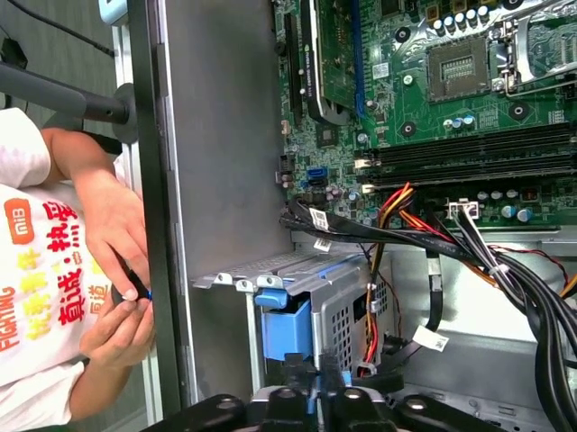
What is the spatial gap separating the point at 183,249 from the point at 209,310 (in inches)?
2.72

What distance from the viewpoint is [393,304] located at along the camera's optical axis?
0.309 metres

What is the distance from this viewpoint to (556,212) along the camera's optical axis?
236 mm

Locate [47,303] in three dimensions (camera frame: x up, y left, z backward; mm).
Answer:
(-141, 402, -595)

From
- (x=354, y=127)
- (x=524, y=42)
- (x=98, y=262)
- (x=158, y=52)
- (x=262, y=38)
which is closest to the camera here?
(x=158, y=52)

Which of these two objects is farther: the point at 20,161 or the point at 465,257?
the point at 20,161

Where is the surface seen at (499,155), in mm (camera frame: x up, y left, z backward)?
(45, -148, -248)

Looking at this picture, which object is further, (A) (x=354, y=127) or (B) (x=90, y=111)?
(B) (x=90, y=111)

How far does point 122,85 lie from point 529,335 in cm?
54.0

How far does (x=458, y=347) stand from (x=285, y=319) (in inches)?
7.08

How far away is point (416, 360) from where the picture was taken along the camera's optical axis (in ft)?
1.017

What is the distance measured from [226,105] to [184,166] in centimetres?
7.2

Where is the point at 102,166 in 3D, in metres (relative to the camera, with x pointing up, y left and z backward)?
(0.081, 0.278, -0.537)

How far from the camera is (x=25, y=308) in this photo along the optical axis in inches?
22.38

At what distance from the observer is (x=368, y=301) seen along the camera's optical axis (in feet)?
0.835

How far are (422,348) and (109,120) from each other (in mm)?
457

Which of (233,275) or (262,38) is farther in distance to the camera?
(262,38)

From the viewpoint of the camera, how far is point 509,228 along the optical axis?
0.250m

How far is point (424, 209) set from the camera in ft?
0.801

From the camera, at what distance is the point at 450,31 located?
0.260 metres

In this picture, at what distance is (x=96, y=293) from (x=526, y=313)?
26.74 inches

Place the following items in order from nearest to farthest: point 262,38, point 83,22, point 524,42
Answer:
point 524,42, point 262,38, point 83,22

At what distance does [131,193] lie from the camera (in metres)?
0.491
